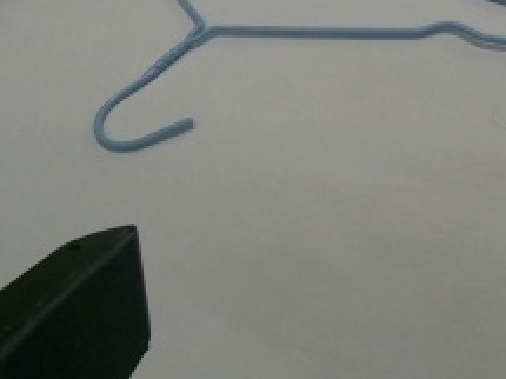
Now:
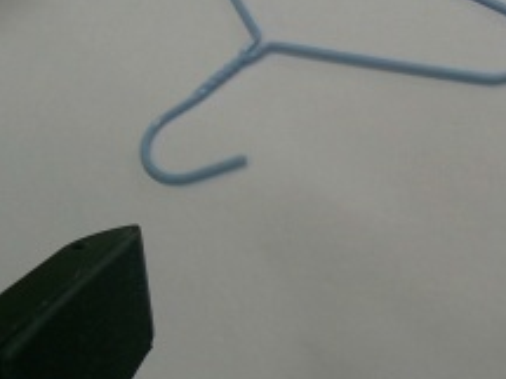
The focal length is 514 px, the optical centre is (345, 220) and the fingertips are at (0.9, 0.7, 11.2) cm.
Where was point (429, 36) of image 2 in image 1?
[356, 6]
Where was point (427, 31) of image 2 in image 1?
[353, 3]
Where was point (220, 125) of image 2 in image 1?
[168, 98]
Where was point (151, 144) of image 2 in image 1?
[104, 120]
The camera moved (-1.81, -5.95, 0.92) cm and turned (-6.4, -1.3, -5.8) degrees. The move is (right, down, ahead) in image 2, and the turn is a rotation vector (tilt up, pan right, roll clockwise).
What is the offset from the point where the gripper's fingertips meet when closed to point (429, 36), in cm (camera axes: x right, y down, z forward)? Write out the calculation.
Match in image 1: (356, 6)
Lens distortion: small
Without the rotation = (356, 6) rotated by (6.4, 1.3, 5.8) degrees = (394, -62)
Shift in y = -62 − 36 = -98 px
Pixels from centre = -62 − 220 = -282 px
Depth = (focal length × move down − pixels from centre × move ahead) ÷ shift = (514 × (-5.95) − (-282) × 0.92) ÷ (-98) = (-3058.3 − (-259.44)) ÷ (-98) = -2798.86 ÷ (-98) = 28.6 cm
Right of the camera = (x − centre x) × depth ÷ focal length = (429 − 345) × 28.6 ÷ 514 = 4.7 cm
Down from the camera = (y − centre y) × depth ÷ focal length = (36 − 220) × 28.6 ÷ 514 = -10.2 cm
From the fingertips = (right, down, depth) − fingertips = (4.7, -10.2, 28.6) − (0.9, 0.7, 11.2) = (3.8, -10.9, 17.4) cm
If I closed now, would that point be between the fingertips? no
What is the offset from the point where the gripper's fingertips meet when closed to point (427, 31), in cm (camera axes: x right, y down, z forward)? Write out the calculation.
Match in image 1: (353, 3)
Lens distortion: small
Without the rotation = (353, 3) rotated by (6.4, 1.3, 5.8) degrees = (392, -66)
Shift in y = -66 − 31 = -97 px
Pixels from centre = -66 − 220 = -286 px
Depth = (focal length × move down − pixels from centre × move ahead) ÷ shift = (514 × (-5.95) − (-286) × 0.92) ÷ (-97) = (-3058.3 − (-263.12)) ÷ (-97) = -2795.18 ÷ (-97) = 28.8 cm
Right of the camera = (x − centre x) × depth ÷ focal length = (427 − 345) × 28.8 ÷ 514 = 4.6 cm
Down from the camera = (y − centre y) × depth ÷ focal length = (31 − 220) × 28.8 ÷ 514 = -10.6 cm
From the fingertips = (right, down, depth) − fingertips = (4.6, -10.6, 28.8) − (0.9, 0.7, 11.2) = (3.7, -11.3, 17.6) cm
If I closed now, would that point be between the fingertips? no
